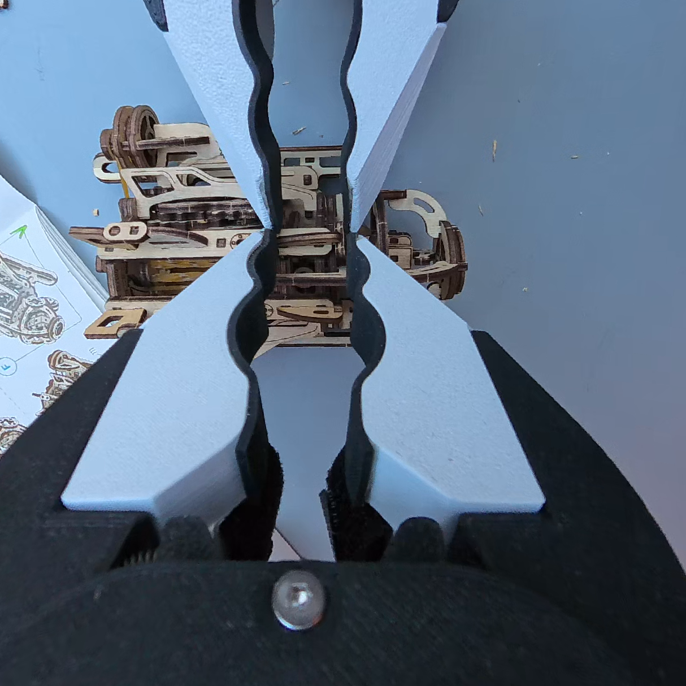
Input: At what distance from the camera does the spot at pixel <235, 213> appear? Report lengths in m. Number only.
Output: 0.157
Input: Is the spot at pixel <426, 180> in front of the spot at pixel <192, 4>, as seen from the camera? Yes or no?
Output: no
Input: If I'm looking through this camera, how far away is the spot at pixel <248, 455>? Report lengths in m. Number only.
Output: 0.074
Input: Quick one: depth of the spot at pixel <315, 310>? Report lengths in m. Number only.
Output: 0.156
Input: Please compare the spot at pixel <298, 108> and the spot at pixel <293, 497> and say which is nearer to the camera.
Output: spot at pixel <298, 108>
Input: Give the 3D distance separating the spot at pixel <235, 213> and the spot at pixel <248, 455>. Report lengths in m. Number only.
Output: 0.108
